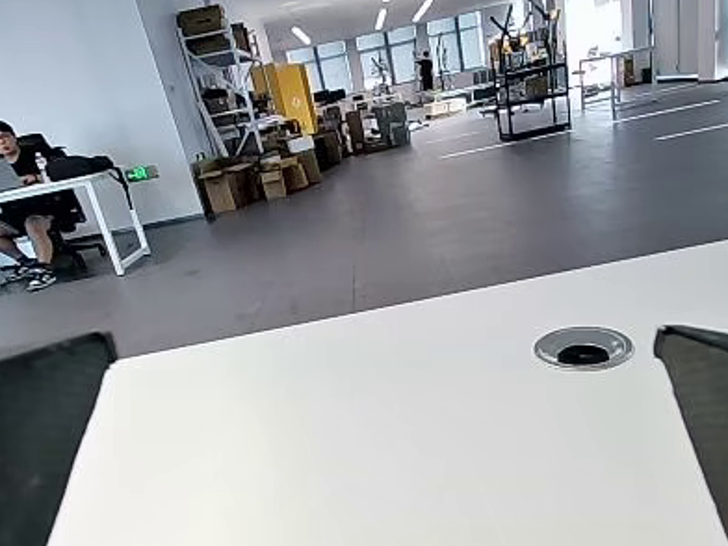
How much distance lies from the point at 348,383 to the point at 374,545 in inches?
6.80

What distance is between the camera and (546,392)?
0.34m

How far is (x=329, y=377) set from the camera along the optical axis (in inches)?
16.79

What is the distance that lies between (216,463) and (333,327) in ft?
0.67

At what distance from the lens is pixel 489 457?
0.28 m

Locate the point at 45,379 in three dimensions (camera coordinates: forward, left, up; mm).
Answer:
(84, 45, -15)

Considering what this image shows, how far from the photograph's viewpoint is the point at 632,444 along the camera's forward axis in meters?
0.27

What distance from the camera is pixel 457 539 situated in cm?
23.3

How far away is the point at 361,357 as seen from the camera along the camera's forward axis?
449 mm

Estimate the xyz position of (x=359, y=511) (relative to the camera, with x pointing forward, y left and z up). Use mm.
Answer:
(267, 3, -117)

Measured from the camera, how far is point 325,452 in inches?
12.95

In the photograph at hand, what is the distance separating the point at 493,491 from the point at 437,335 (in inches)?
8.28

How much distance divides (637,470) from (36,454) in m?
0.25

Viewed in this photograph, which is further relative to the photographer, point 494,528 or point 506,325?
point 506,325

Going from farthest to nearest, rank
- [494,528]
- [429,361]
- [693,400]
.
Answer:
[429,361] > [494,528] > [693,400]

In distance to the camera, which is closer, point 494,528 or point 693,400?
point 693,400

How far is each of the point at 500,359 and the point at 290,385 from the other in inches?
6.26

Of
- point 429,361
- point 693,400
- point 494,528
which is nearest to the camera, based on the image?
point 693,400

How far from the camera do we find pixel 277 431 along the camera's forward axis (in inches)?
14.36

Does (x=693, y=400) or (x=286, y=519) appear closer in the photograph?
(x=693, y=400)

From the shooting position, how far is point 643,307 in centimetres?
42.3

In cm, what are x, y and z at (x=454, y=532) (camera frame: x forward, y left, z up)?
(23.7, -4.0, -11.6)
